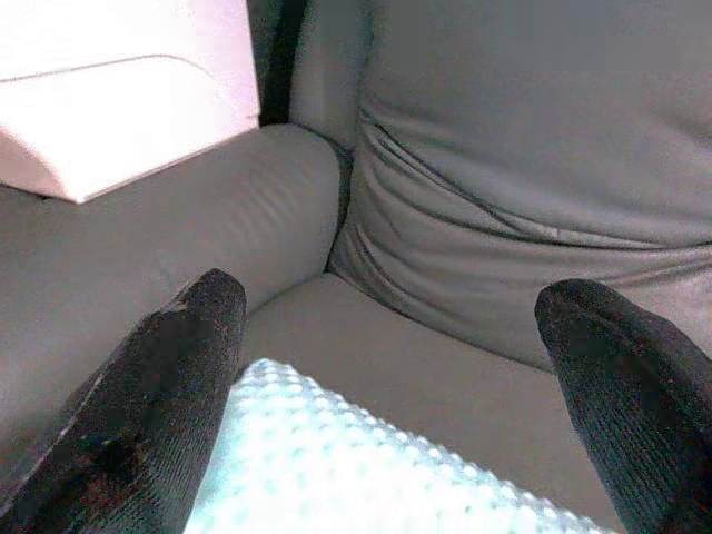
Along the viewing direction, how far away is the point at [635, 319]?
0.077 m

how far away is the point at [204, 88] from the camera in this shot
0.582 m

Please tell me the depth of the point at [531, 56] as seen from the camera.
0.413 m

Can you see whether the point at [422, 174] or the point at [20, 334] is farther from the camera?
The point at [422, 174]

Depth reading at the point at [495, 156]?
0.456 m

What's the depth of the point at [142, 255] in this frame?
0.459 m

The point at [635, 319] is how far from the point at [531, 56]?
0.407 m

